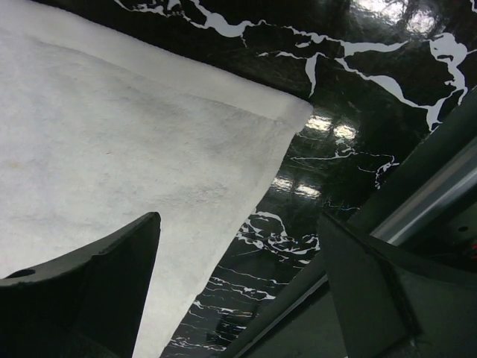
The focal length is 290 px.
Distance, please: fingertips to the white terry-cloth towel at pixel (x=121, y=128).
Answer:
Measured from the fingertips, the white terry-cloth towel is 10.2 centimeters away.
